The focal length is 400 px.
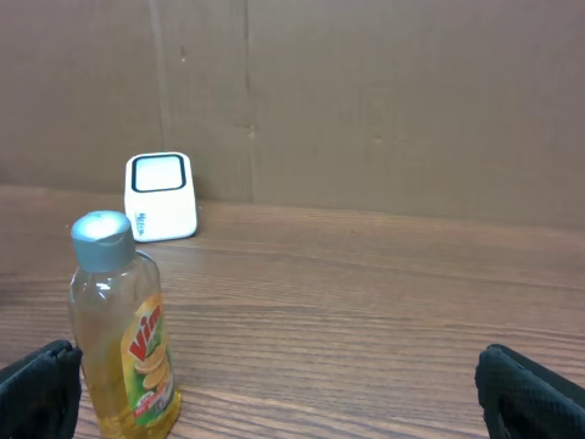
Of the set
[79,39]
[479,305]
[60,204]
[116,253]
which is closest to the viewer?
[116,253]

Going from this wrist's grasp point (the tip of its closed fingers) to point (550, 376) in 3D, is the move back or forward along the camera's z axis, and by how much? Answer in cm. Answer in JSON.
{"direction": "back", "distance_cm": 1.9}

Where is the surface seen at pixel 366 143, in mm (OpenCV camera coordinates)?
(109, -113, 587)

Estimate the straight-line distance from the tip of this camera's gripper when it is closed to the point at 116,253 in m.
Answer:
0.156

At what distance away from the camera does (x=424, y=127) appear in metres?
0.562

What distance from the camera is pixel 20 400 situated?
7.2 centimetres

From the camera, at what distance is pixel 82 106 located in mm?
645

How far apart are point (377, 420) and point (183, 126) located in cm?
50.6

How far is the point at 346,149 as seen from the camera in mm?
596

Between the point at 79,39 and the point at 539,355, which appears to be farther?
the point at 79,39

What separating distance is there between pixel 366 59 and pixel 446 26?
10.7 cm

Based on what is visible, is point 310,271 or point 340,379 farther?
point 310,271

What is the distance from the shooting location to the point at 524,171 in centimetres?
56.3

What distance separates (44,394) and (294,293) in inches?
14.11

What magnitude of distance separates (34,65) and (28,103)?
0.224 ft

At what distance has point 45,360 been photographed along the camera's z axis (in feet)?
0.263

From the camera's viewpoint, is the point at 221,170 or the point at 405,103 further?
the point at 221,170

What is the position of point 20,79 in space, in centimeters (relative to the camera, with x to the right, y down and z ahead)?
(-45.4, -23.3, 64.7)

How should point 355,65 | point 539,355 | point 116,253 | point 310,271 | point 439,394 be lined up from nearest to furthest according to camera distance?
point 116,253 < point 439,394 < point 539,355 < point 310,271 < point 355,65

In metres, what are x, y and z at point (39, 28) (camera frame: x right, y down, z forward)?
(-0.392, -0.296, 0.603)

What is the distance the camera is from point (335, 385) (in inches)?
12.55

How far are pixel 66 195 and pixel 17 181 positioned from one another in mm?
144

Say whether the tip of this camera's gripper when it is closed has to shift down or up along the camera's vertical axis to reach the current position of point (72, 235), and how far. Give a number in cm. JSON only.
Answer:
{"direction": "up", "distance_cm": 2.6}

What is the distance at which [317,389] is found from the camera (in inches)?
12.44

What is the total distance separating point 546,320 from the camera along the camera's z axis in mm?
396

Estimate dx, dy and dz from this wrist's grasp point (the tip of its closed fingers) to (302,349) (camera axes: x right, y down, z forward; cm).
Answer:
(1.0, 8.2, 26.0)

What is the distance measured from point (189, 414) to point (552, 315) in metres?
0.362
